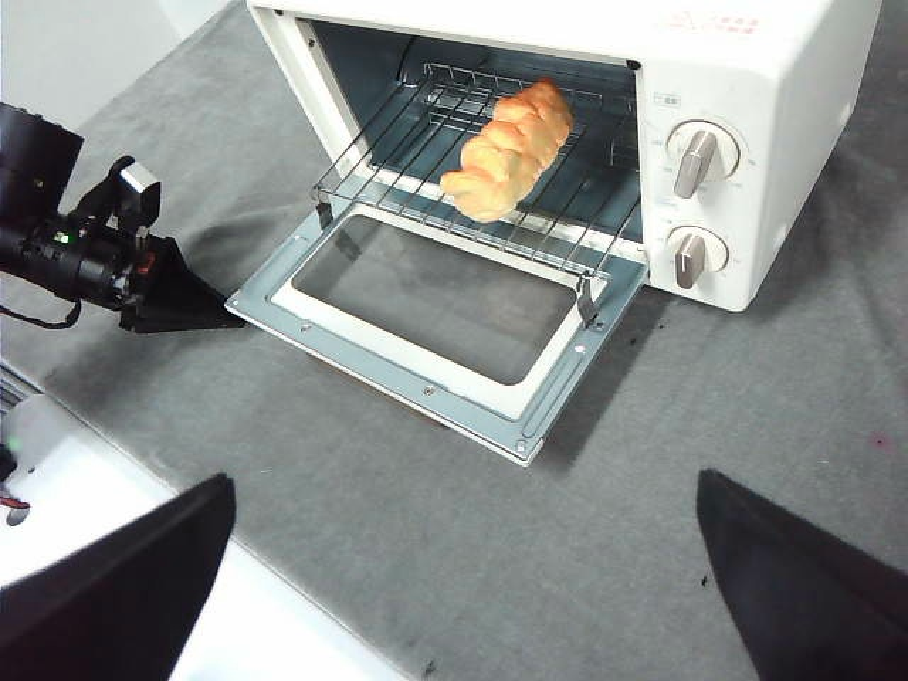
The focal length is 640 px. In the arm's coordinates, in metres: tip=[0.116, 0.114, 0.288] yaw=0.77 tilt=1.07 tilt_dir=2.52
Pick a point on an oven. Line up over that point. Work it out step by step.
Oven: at (766, 128)
Where the gripper would land: below the image
Gap right in the image ≈ 0.114 m
Gap up in the image ≈ 0.208 m
Image right, in the arm's axes = (cos(yaw), sin(yaw)) = (cos(0.77), sin(0.77)) = (0.718, 0.696)
Image up, in the arm's axes = (-sin(yaw), cos(yaw)) = (-0.696, 0.718)
Move = gap right * image right + gap up * image up = 0.114 * (0.718, 0.696) + 0.208 * (-0.696, 0.718) = (-0.063, 0.229) m
New position = tip + move = (0.116, 0.114) + (-0.063, 0.229) = (0.053, 0.343) m
Distance to move = sqrt((-0.063)^2 + 0.229^2) = 0.238 m
Lined up to begin with (within 0.02 m)? 0.238 >= 0.02, so no
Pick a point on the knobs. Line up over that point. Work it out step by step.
Knobs: at (691, 155)
Where the gripper would land: below the image
Gap right in the image ≈ 0.082 m
Gap up in the image ≈ 0.213 m
Image right, in the arm's axes = (cos(yaw), sin(yaw)) = (cos(0.77), sin(0.77)) = (0.718, 0.696)
Image up, in the arm's axes = (-sin(yaw), cos(yaw)) = (-0.696, 0.718)
Move = gap right * image right + gap up * image up = 0.082 * (0.718, 0.696) + 0.213 * (-0.696, 0.718) = (-0.089, 0.210) m
New position = tip + move = (0.116, 0.114) + (-0.089, 0.210) = (0.027, 0.324) m
Distance to move = sqrt((-0.089)^2 + 0.210^2) = 0.228 m
Lined up to begin with (within 0.02 m)? 0.228 >= 0.02, so no
